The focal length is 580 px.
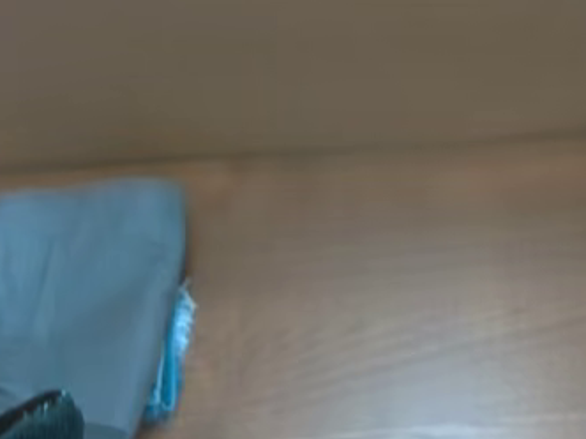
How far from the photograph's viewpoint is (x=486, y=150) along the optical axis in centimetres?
76.7

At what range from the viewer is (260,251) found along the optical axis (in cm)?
69.7

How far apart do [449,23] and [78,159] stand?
0.502m

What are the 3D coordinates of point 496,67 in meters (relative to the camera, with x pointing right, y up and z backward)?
(0.241, 0.180, -0.655)

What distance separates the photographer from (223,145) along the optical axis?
2.519 feet

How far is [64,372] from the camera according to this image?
0.541 metres

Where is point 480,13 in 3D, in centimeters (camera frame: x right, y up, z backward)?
(19.8, 21.8, -58.5)

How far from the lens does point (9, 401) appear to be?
0.528 metres

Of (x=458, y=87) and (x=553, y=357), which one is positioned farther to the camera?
(x=458, y=87)

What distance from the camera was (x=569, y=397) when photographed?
1.847 feet

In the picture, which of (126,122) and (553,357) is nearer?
(553,357)

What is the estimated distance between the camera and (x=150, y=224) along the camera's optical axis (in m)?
0.619

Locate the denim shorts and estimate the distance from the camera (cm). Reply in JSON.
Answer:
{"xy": [173, 342], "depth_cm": 60.3}

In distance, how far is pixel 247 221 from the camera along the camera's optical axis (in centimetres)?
72.5

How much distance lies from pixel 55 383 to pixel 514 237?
52.0cm

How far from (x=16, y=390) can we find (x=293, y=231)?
0.333 meters

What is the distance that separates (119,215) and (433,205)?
373mm

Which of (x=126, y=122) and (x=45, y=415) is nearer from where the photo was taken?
(x=45, y=415)

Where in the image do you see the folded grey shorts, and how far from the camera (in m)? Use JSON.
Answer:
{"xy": [55, 300], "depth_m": 0.607}
